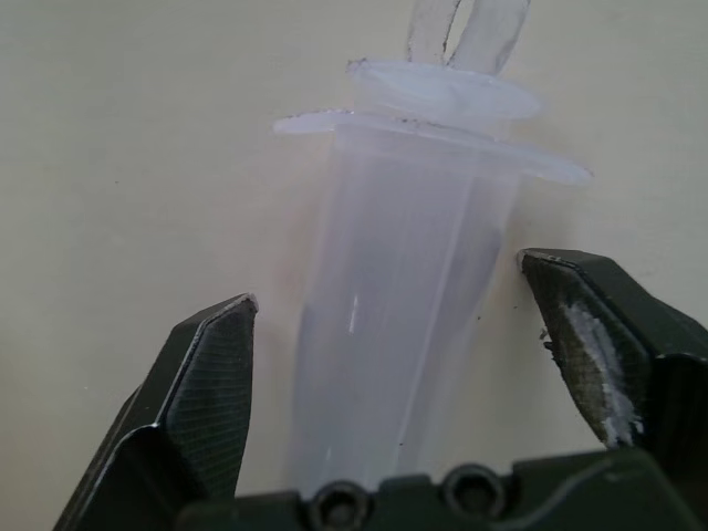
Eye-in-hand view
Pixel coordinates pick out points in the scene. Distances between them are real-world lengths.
**Question:** Give an estimate of the distance between the point at (210, 195) and the point at (703, 257). Round it. Reply in plain English.
**Answer:** The segment joining the point at (210, 195) and the point at (703, 257) has a length of 0.12 metres.

**Question:** Which one's further back, the point at (406, 436) or the point at (267, 191)? Reply in plain English.
**Answer:** Between the point at (406, 436) and the point at (267, 191), the object deeper in the scene is the point at (267, 191).

**Question:** Work out whether the point at (487, 385) or the point at (696, 375) is the more distant one. Reply in plain English.
**Answer:** For the point at (487, 385) versus the point at (696, 375), the deeper object is the point at (487, 385).

**Question:** Which of the point at (210, 195) and the point at (227, 487) is the camera farther from? Reply in plain English.
**Answer:** Of the point at (210, 195) and the point at (227, 487), the more distant from the viewpoint is the point at (210, 195).

**Question:** What's the range from the camera to the point at (703, 257)? Round it. Reply in plain English.
**Answer:** The range from the camera to the point at (703, 257) is 0.10 metres.

**Question:** What is the true 3D distance from the point at (267, 191) to the point at (406, 436)? Round it. Reply in plain English.
**Answer:** The 3D distance between the point at (267, 191) and the point at (406, 436) comes to 0.07 metres.

